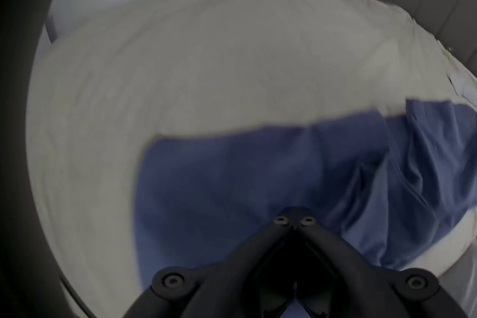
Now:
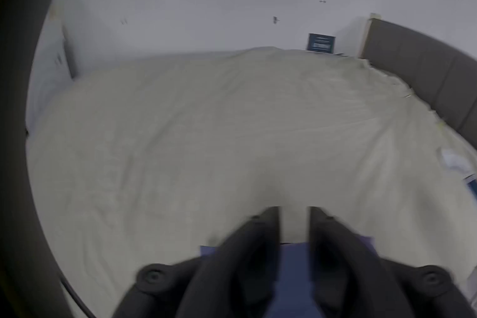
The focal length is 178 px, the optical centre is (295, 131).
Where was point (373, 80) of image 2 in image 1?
[372, 6]
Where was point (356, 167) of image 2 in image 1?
[353, 63]
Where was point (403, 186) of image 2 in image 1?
[414, 93]
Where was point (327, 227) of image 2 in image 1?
on the gripper
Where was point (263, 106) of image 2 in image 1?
[244, 12]
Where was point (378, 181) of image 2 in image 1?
[382, 81]
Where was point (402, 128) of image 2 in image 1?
[406, 44]
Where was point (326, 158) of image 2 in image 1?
[315, 51]
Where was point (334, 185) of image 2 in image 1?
[325, 76]
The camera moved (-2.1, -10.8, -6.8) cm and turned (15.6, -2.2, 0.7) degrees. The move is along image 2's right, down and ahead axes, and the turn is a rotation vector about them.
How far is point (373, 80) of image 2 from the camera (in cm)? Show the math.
Match in image 1: (372, 6)
Lens distortion: too large to triangulate
Depth: about 71.0 cm
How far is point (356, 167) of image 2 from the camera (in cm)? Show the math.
Match in image 1: (353, 63)
Lens distortion: too large to triangulate
Depth: about 34.3 cm
